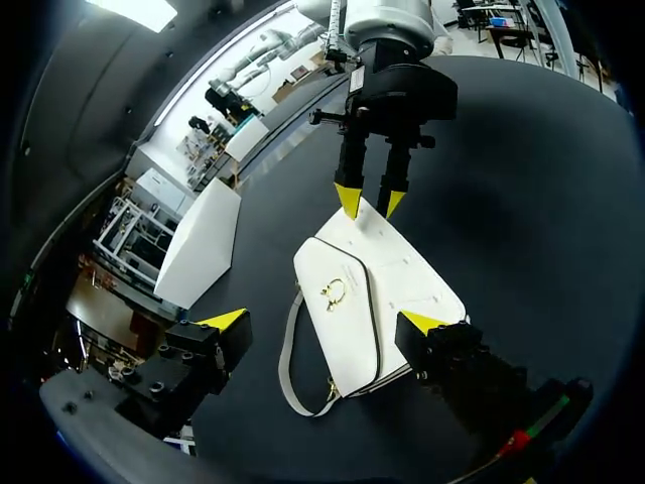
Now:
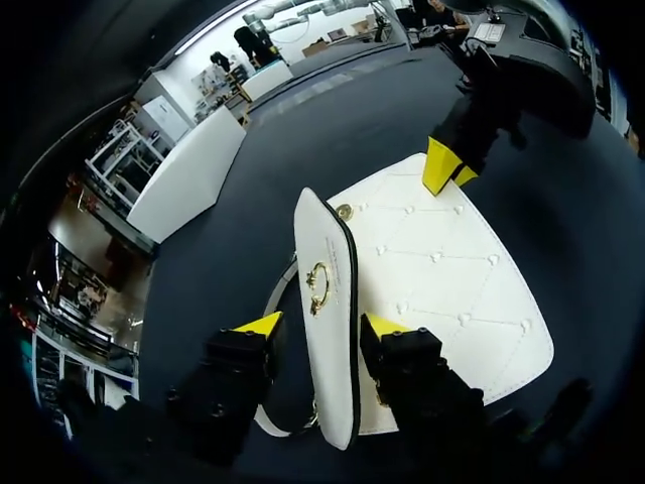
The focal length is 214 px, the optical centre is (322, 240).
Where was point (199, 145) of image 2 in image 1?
[204, 220]
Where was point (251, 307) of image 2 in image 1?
[276, 342]
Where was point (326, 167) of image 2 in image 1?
[310, 220]
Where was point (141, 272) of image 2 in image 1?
hidden
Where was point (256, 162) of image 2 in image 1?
[256, 225]
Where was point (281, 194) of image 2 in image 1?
[281, 249]
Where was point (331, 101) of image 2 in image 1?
[305, 153]
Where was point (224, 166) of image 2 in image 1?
[230, 233]
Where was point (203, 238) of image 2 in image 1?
[227, 297]
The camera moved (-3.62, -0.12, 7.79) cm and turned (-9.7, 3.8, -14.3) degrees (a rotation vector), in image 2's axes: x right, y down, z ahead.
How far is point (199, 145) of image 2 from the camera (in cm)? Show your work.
Match in image 1: (204, 220)
Lens distortion: too large to triangulate
Depth by eye ≈ 42.5 cm
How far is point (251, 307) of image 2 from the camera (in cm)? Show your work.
Match in image 1: (276, 342)
Lens distortion: too large to triangulate
Depth by eye ≈ 24.1 cm
